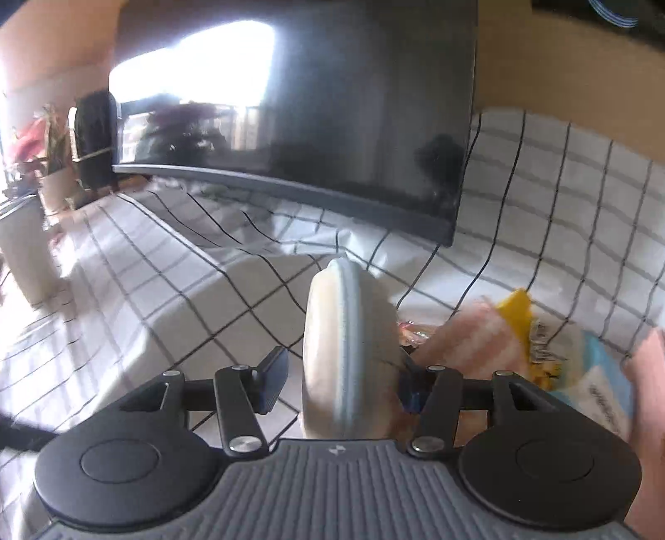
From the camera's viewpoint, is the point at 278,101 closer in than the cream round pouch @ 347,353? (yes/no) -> no
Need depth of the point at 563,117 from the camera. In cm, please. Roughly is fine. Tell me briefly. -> The z-distance from the camera to the point at 563,117 is 21cm.
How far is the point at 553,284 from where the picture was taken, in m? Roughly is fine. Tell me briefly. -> The point at 553,284 lies at roughly 0.22m from the camera.
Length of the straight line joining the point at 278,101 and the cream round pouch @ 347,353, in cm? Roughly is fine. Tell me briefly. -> The distance of the point at 278,101 from the cream round pouch @ 347,353 is about 25cm.
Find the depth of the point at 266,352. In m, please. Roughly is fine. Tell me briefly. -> In camera coordinates, the point at 266,352 has a depth of 0.24m.
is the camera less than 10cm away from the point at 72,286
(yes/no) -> no
